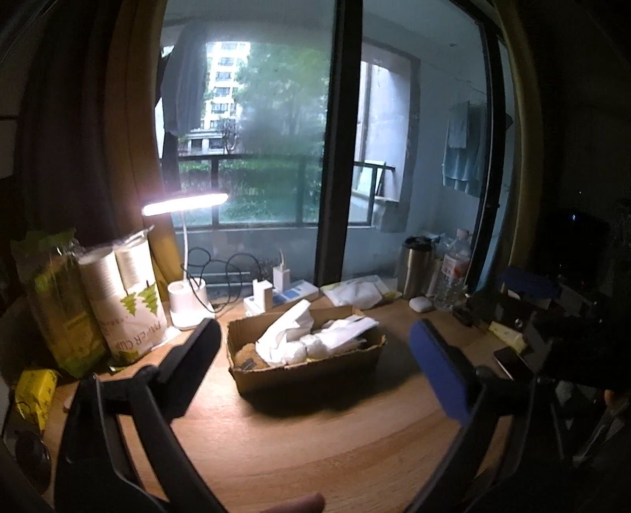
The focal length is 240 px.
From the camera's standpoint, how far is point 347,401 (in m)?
0.334

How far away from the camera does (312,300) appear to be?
62.0cm

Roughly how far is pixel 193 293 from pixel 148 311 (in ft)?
0.428

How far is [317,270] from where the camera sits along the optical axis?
779mm

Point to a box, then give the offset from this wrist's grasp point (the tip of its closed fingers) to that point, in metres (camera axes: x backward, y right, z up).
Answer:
[311,369], offset (-0.213, -0.003, -0.142)

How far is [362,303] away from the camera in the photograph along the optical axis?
586 mm

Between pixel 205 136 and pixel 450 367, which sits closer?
pixel 450 367

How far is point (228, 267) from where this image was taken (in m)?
0.681

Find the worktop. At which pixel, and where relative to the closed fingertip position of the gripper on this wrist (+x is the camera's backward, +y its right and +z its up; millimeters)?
(316, 445), offset (-125, 4, -228)

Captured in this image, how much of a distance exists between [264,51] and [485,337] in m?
0.952

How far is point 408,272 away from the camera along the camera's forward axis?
0.619 m

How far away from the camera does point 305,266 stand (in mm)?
791

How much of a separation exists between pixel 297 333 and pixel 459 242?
0.442m

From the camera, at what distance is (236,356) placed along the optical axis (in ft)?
1.174

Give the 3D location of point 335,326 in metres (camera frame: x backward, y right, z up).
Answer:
(-0.454, 0.043, -0.139)

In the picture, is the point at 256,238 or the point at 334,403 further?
the point at 256,238

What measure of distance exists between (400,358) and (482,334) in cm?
26.0

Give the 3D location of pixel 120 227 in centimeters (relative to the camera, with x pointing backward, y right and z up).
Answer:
(-37.4, -39.2, 5.6)

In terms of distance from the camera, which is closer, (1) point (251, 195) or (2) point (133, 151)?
(2) point (133, 151)
